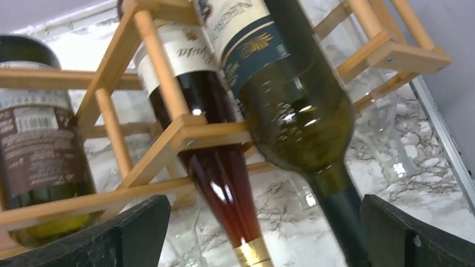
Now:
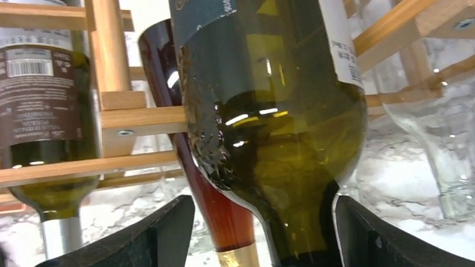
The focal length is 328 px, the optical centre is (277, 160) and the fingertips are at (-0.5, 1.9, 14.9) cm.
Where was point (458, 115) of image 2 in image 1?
[383, 118]
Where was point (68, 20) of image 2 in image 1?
[77, 82]
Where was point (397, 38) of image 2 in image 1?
[356, 69]
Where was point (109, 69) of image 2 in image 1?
[177, 101]
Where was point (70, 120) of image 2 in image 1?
[78, 165]
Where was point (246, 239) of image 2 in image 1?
[255, 233]
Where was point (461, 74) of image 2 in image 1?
[380, 94]
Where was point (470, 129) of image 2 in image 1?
[390, 126]
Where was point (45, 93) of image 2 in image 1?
[55, 143]
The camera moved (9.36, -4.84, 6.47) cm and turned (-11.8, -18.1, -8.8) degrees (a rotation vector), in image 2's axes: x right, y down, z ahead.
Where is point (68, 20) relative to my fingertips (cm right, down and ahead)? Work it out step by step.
Same point in image 1: (77, 82)
Lens distortion: small
Corrected for the turn = (77, 82) rotated by (11.8, 18.1, 8.8) degrees = (208, -1)
Disparity in x = 208 - 68 = 140 px
Pixels from centre = 208 - 277 = -69 px
Depth = (focal length * move right - pixels from centre * move ahead) / disparity = (328 * 9.36 - (-69) * 6.47) / 140 = (3070.08 - (-446.43)) / 140 = 3516.51 / 140 = 25.1 cm
Right of the camera ≈ -16.3 cm
Down from the camera ≈ -10.8 cm
Offset = (right, down, depth) - fingertips = (-16.3, -10.8, 25.1) - (-0.5, 1.9, 14.9) = (-15.8, -12.7, 10.2) cm
Between the fingers? no
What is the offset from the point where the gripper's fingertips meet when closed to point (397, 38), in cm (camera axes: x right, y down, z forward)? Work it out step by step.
Same point in image 1: (356, 69)
Lens distortion: small
Corrected for the turn = (356, 69) rotated by (11.8, 18.1, 8.8) degrees = (516, -5)
Disparity in x = 516 - 397 = 119 px
Pixels from centre = 516 - 277 = 239 px
Depth = (focal length * move right - pixels from centre * move ahead) / disparity = (328 * 9.36 - 239 * 6.47) / 119 = (3070.08 - 1546.33) / 119 = 1523.75 / 119 = 12.8 cm
Right of the camera = (x - centre x) * depth / focal length = (397 - 277) * 12.8 / 328 = 4.7 cm
Down from the camera = (y - centre y) * depth / focal length = (38 - 160) * 12.8 / 328 = -4.8 cm
Offset = (right, down, depth) - fingertips = (4.7, -4.8, 12.8) - (-0.5, 1.9, 14.9) = (5.2, -6.7, -2.1) cm
Between the fingers? no
